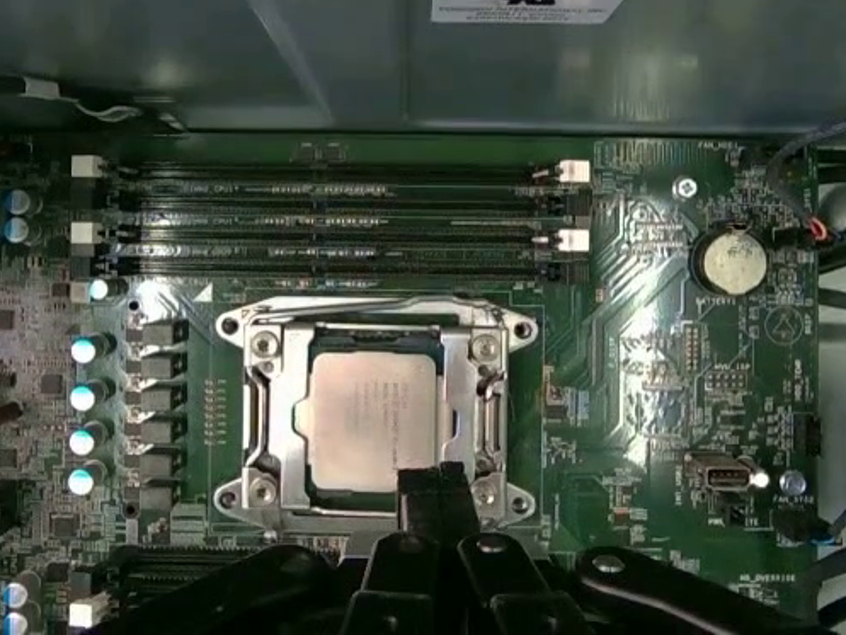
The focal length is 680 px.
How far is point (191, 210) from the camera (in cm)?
21.7
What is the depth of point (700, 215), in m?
0.22
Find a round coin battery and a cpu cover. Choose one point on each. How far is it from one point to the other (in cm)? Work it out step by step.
Round coin battery: pixel (734, 261), depth ≈ 21.2 cm
Cpu cover: pixel (487, 406), depth ≈ 21.1 cm
Offset across the image ≈ 9.0 cm
Depth offset = 21.2 - 21.1 = 0.1 cm
Total distance = √(offset across the image² + depth offset²) = √(9.0² + 0.1²) = 9.0 cm
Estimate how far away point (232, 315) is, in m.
0.22
